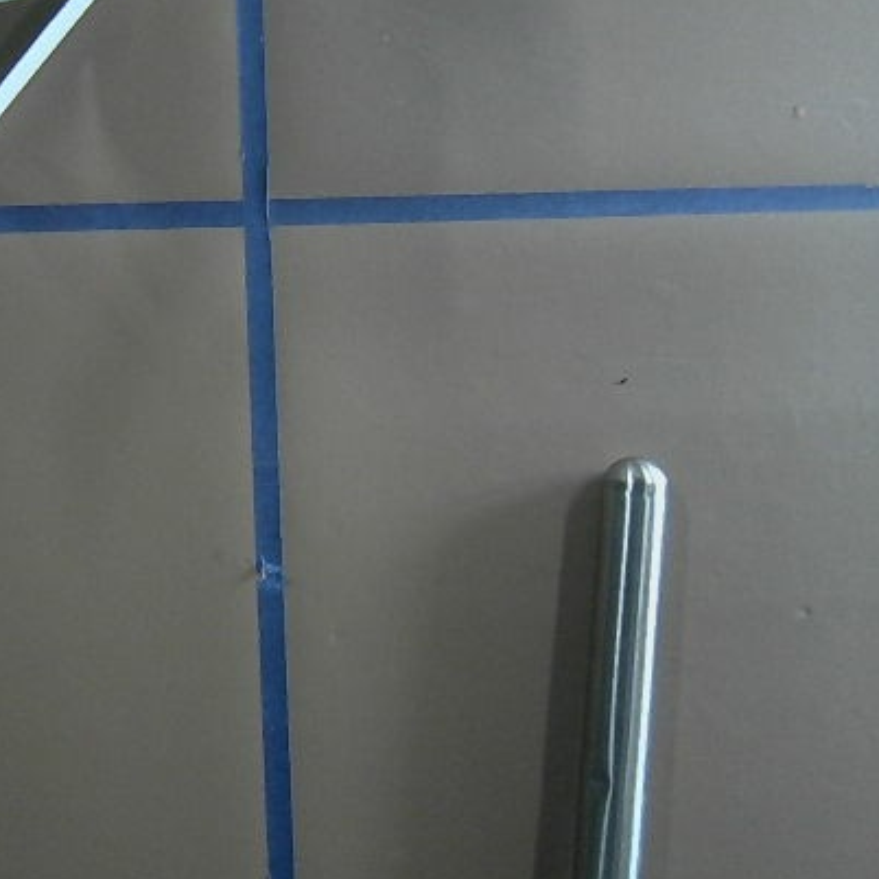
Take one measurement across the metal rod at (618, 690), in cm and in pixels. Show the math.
Physical span ~ 2.3 cm
Edge pixels: (590, 689), (651, 693)
Span in pixels = sqrt((651 - 590)**2 + (693 - 689)**2) = 61 px
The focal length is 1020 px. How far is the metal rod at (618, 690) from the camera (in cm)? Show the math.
Distance from the camera = focal length * physical span / span in pixels = 1020 * 2.3 / 61 = 38.5 cm
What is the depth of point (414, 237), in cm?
37.7
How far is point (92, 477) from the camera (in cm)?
37.2
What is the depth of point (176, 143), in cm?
37.0
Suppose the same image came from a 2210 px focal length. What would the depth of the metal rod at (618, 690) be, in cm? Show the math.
Distance from the camera = focal length * physical span / span in pixels = 2210 * 2.3 / 61 = 83.3 cm
